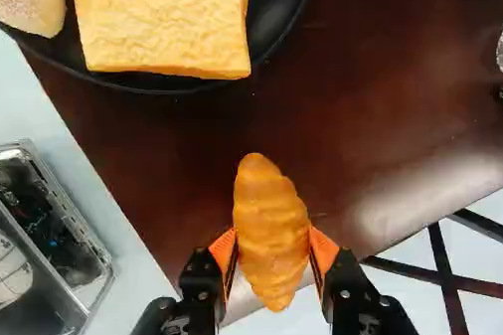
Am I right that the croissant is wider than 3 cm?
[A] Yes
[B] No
A
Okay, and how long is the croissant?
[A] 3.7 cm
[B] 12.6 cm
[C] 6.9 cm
B
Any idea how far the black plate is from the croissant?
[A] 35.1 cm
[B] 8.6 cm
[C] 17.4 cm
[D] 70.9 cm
C
